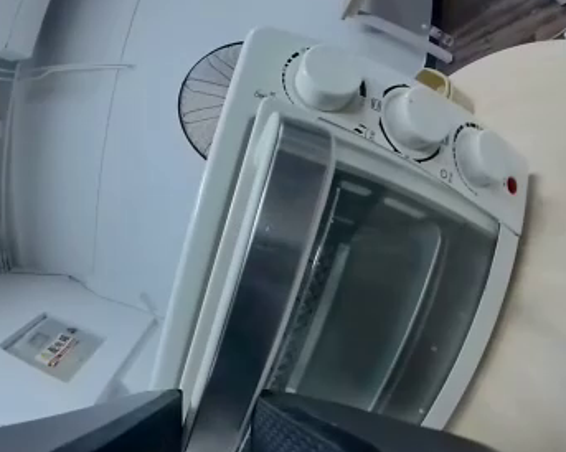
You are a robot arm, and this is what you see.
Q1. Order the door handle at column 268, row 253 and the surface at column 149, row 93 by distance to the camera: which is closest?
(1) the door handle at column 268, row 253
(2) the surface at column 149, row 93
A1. 1

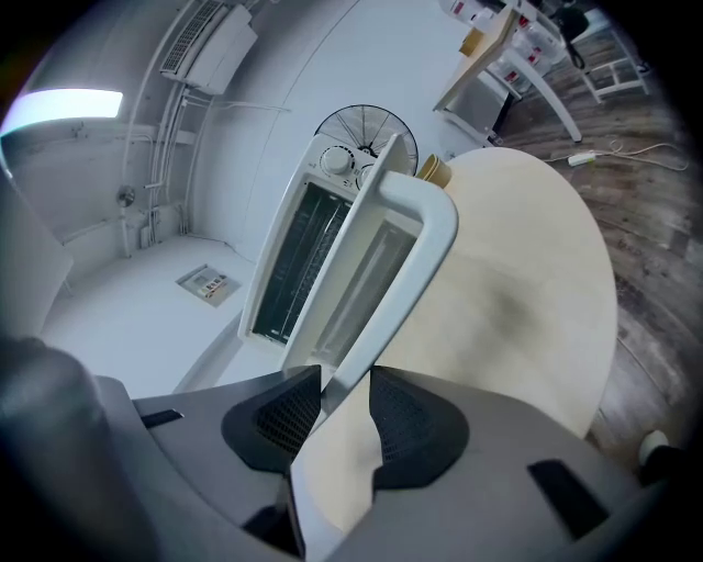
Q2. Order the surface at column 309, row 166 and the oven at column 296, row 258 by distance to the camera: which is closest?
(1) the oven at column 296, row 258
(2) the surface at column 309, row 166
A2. 2

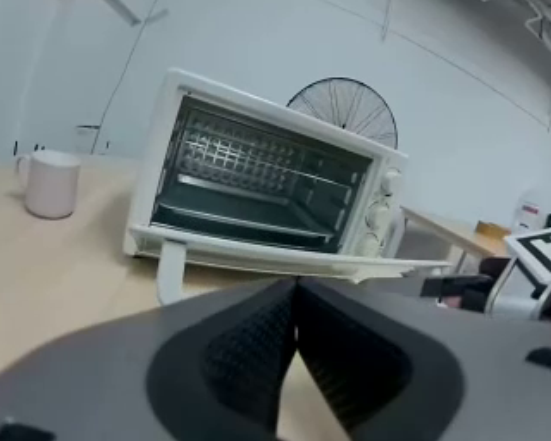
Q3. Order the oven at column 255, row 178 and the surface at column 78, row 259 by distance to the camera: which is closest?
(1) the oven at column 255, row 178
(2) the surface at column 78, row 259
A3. 2

